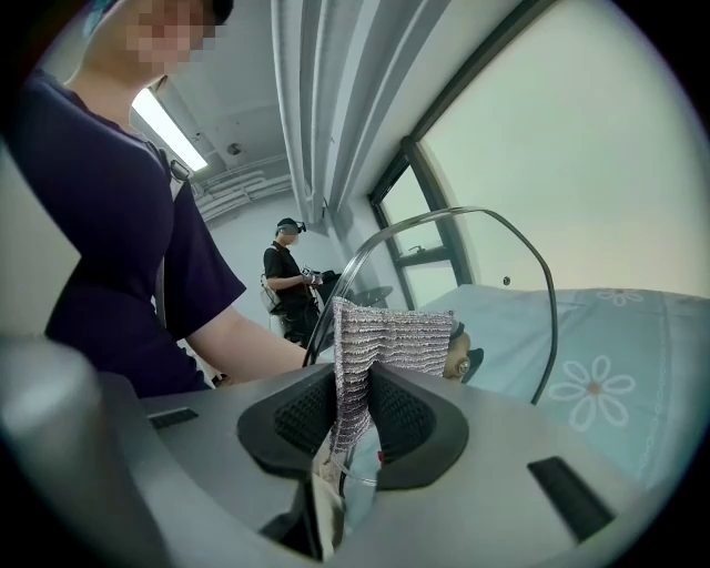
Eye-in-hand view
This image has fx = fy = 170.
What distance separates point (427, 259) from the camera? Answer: 57.7 in
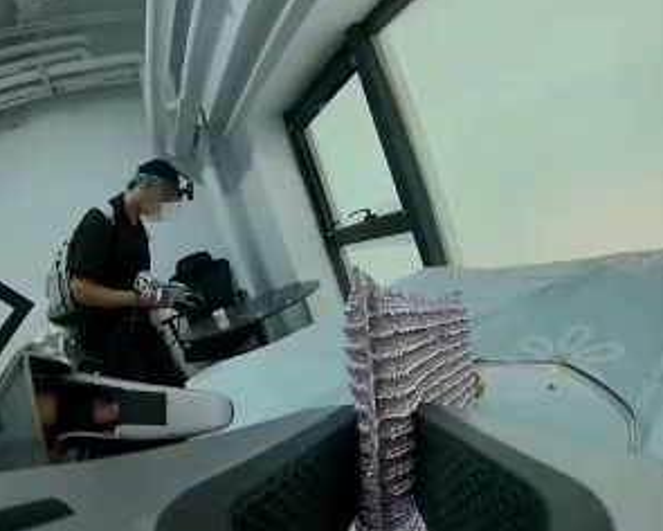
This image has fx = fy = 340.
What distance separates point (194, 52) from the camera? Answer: 59.5 in
